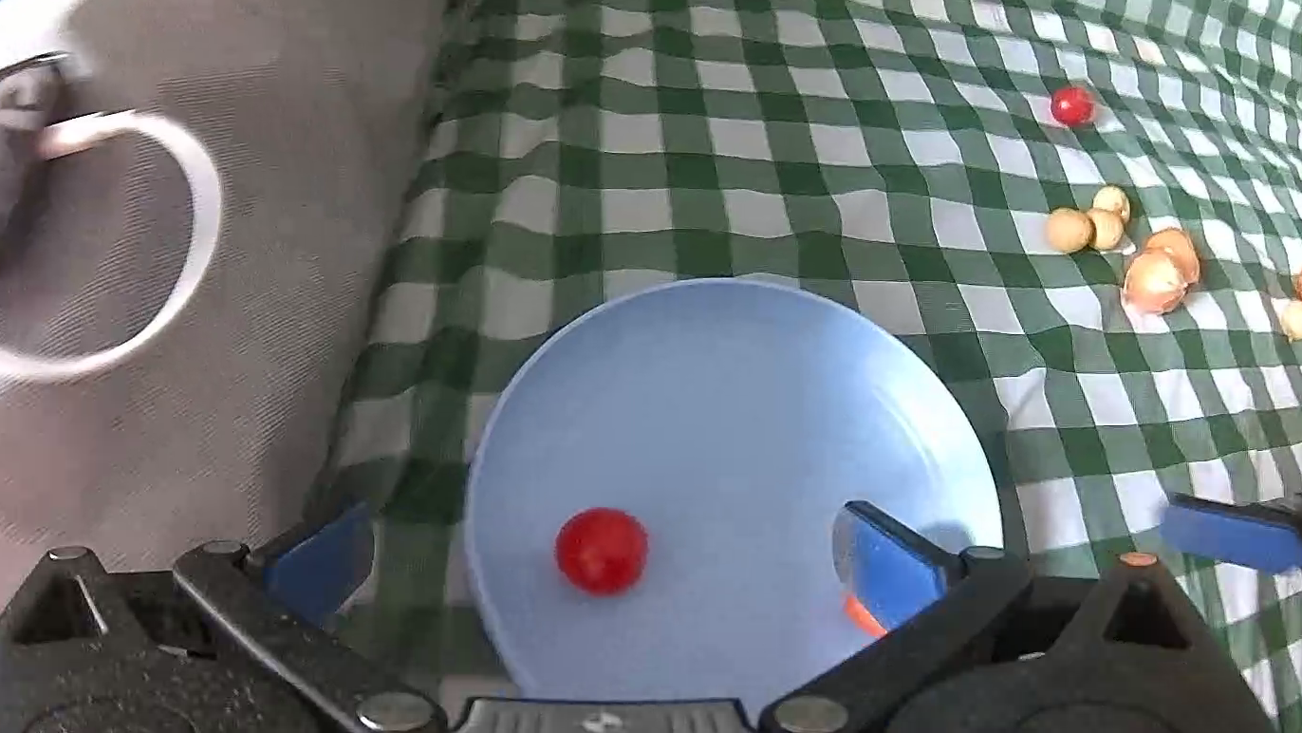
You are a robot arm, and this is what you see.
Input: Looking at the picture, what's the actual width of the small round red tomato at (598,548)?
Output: About 31 millimeters.
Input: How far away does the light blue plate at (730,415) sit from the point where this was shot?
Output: About 275 millimeters.
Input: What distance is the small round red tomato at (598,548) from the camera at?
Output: About 225 millimeters.
